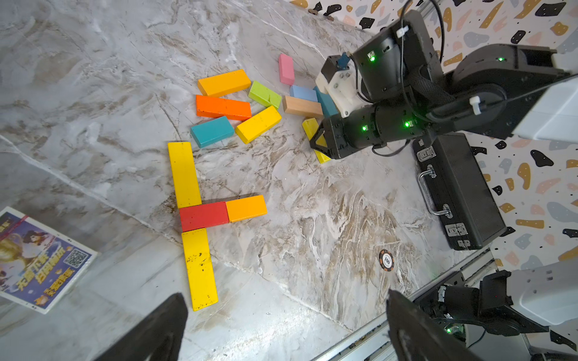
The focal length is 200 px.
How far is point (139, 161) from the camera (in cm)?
27.4
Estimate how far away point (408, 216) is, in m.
0.488
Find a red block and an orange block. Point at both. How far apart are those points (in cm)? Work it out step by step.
Red block: at (203, 216), depth ≈ 27.6 cm
Orange block: at (211, 107), depth ≈ 32.7 cm
Gap across the image ≈ 15.8 cm
Depth gap = 32.7 − 27.6 = 5.1 cm
Distance = √(gap across the image² + depth gap²) = √(15.8² + 5.1²) = 16.6 cm
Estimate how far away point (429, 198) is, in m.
0.536
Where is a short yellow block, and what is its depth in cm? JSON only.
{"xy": [257, 124], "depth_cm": 35.5}
